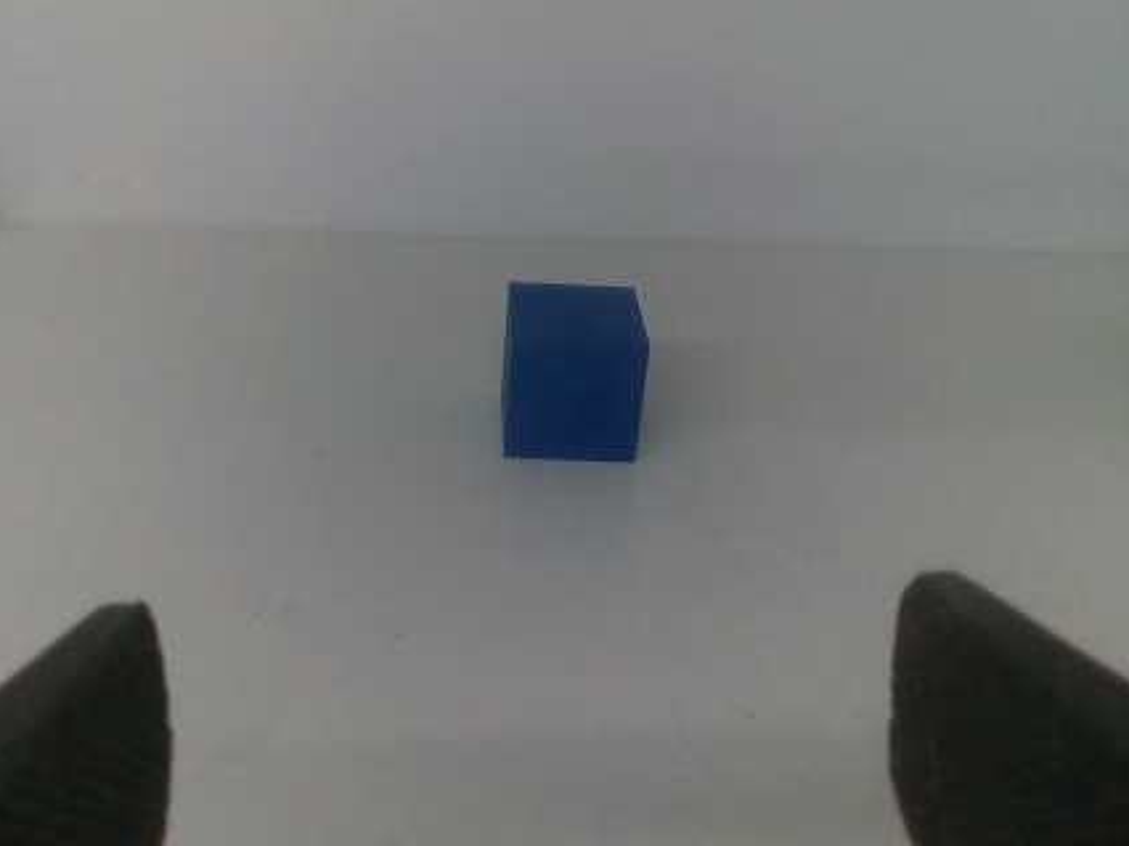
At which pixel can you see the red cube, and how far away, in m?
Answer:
No red cube in this image.
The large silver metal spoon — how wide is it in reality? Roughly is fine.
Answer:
Not in view.
Where in the image can you see the blue cube?
Answer:
576,369
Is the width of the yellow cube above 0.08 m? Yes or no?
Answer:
No yellow cube visible.
